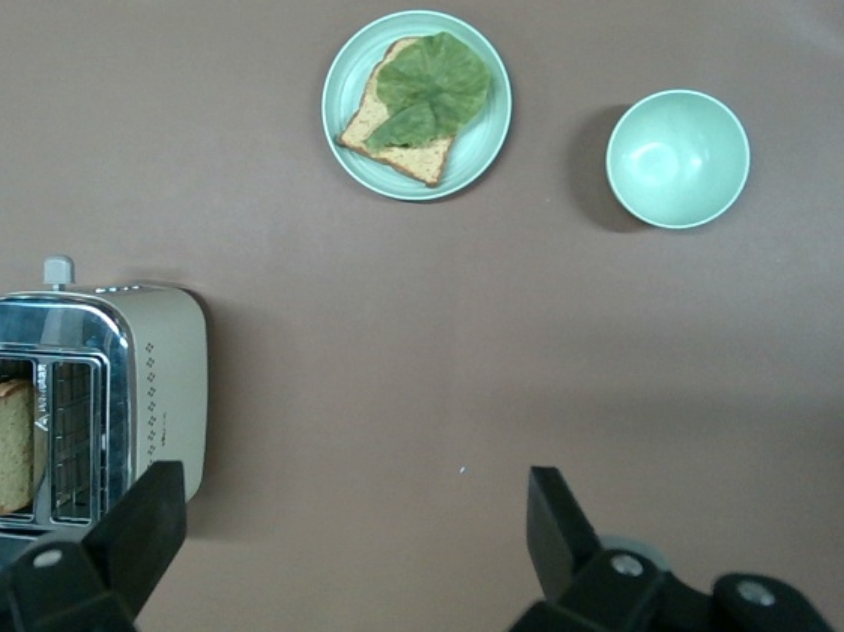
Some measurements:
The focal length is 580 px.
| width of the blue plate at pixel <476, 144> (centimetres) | 20.2 |
